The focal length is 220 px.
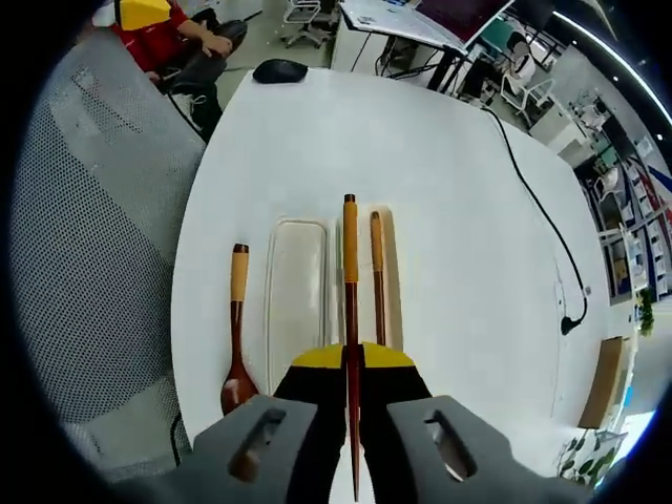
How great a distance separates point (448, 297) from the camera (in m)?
0.228

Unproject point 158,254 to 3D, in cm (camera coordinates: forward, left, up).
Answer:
(17.5, 20.5, -0.9)

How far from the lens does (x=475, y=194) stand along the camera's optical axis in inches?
11.50

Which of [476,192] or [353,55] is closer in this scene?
[476,192]

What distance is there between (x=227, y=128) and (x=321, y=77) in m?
0.211

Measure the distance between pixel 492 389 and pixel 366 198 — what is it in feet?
0.975

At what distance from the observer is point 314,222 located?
0.226m

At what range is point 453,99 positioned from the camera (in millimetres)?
401

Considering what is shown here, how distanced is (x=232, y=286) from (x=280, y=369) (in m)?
0.089

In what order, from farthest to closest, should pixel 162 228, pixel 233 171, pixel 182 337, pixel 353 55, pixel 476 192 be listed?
pixel 353 55 → pixel 476 192 → pixel 233 171 → pixel 162 228 → pixel 182 337

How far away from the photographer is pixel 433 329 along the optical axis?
0.213 meters

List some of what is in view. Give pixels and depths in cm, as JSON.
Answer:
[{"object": "case", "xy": [297, 275], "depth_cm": 20.5}, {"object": "chopstick", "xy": [350, 275], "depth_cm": 12.7}]

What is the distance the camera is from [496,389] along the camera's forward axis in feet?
0.650

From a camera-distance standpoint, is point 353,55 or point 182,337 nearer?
point 182,337

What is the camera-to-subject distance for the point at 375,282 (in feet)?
0.692

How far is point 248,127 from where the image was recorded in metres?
0.257

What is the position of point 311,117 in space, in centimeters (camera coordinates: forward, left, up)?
(28.2, 5.3, 18.8)

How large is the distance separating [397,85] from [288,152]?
30.3cm
